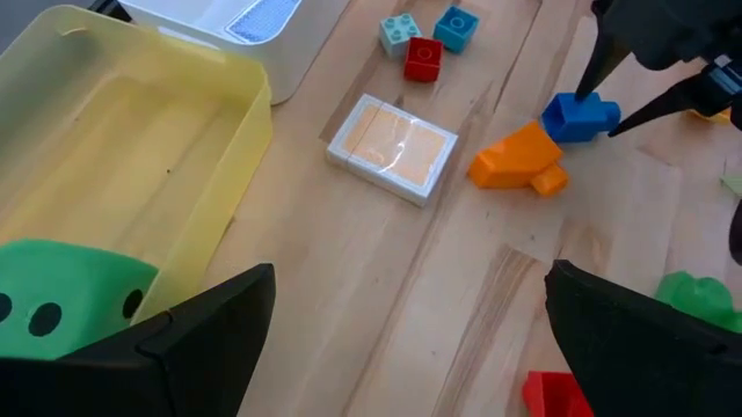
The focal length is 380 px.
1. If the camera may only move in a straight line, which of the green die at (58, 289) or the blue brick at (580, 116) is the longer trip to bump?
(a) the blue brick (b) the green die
(a)
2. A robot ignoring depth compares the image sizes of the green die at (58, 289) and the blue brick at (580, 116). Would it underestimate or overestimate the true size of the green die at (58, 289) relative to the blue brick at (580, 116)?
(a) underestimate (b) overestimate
(b)
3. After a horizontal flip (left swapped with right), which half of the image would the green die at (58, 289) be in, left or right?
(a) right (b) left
(a)
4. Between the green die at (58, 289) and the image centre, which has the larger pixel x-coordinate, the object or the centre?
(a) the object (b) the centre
(b)
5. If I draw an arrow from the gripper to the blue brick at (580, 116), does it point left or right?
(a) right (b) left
(a)
